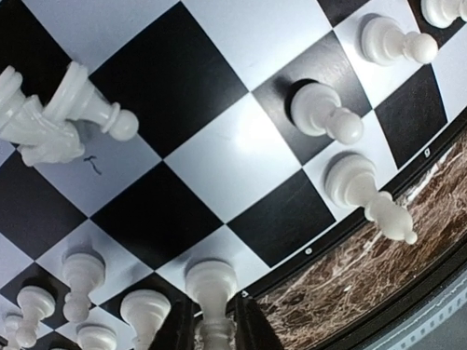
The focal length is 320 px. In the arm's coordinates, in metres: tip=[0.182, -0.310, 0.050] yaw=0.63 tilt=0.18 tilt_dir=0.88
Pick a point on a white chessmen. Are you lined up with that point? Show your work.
White chessmen: pixel (350, 188)
Going straight down, the gripper lands at: (214, 312)
Offset right in the image ≈ 0.047 m
Offset up in the image ≈ 0.034 m
Image right, in the arm's axes = (cos(yaw), sin(yaw)) = (cos(0.63), sin(0.63)) = (0.808, 0.589)
Image up, in the arm's axes = (-sin(yaw), cos(yaw)) = (-0.589, 0.808)
Move = offset right × image right + offset up × image up = 0.047 × (0.808, 0.589) + 0.034 × (-0.589, 0.808) = (0.018, 0.055) m
Goal = tip + move = (0.182, -0.310) + (0.018, 0.055) = (0.200, -0.255) m
Length of the move = √(0.018² + 0.055²) = 0.058 m
Lined up (within 0.02 m)? 0.058 ≥ 0.02, so no
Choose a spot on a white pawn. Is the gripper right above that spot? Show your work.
White pawn: pixel (386, 44)
Going straight down, the gripper lands at: (214, 312)
Offset right in the image ≈ 0.054 m
Offset up in the image ≈ 0.079 m
Image right, in the arm's axes = (cos(yaw), sin(yaw)) = (cos(0.63), sin(0.63)) = (0.808, 0.589)
Image up, in the arm's axes = (-sin(yaw), cos(yaw)) = (-0.589, 0.808)
Move = offset right × image right + offset up × image up = 0.054 × (0.808, 0.589) + 0.079 × (-0.589, 0.808) = (-0.003, 0.096) m
Goal = tip + move = (0.182, -0.310) + (-0.003, 0.096) = (0.179, -0.214) m
Length of the move = √((-0.003)² + 0.096²) = 0.096 m
Lined up (within 0.02 m)? 0.096 ≥ 0.02, so no
